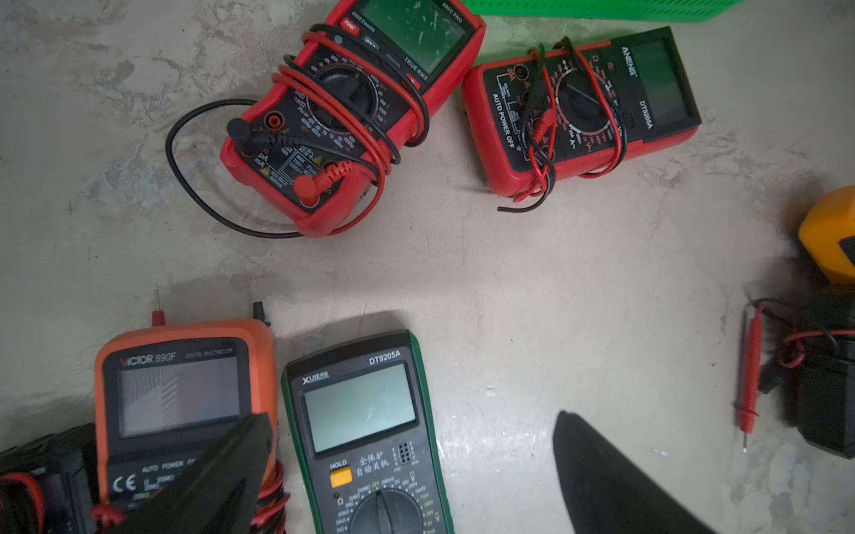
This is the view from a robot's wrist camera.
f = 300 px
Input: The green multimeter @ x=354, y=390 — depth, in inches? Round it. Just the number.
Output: 7
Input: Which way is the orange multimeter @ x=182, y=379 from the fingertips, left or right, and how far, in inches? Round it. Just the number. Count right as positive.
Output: -5
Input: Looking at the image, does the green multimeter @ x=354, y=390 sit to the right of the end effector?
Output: no
